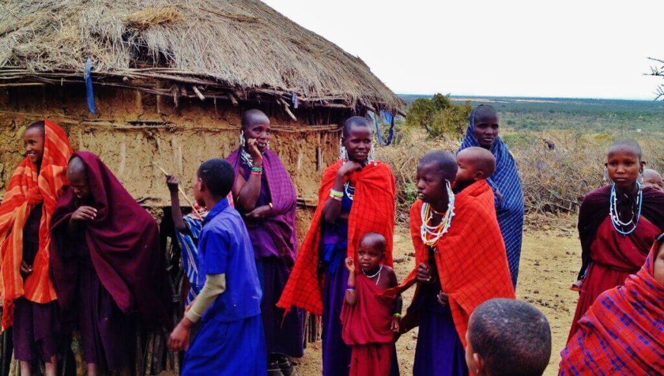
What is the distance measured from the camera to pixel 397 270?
299 inches

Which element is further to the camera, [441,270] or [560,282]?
[560,282]

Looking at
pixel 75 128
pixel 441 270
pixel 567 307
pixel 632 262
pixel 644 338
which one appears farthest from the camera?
pixel 567 307

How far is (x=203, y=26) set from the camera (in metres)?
4.82

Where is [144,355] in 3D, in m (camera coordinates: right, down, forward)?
(-1.49, 1.33, 4.16)

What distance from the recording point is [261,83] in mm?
4480

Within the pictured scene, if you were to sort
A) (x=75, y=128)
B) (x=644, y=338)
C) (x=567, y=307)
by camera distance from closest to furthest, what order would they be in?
(x=644, y=338) < (x=75, y=128) < (x=567, y=307)

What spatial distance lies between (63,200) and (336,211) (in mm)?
1874

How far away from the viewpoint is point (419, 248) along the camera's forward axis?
3.13 m

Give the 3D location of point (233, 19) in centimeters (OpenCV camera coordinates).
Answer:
(-100, -172, 535)

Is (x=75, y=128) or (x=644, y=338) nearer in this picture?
(x=644, y=338)

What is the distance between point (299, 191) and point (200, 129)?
1.16 meters

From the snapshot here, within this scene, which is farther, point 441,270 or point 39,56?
point 39,56

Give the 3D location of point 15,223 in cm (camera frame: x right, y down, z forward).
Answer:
(-217, 25, 360)

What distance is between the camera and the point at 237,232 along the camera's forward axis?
2.97 metres

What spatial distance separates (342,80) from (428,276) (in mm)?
2791

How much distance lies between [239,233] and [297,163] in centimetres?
221

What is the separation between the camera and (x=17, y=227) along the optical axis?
3.60 meters

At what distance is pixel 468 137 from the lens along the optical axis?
397 centimetres

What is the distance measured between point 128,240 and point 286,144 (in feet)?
6.04

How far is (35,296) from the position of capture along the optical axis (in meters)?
3.58

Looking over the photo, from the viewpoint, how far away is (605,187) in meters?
3.83

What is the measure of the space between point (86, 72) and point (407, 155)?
27.4ft
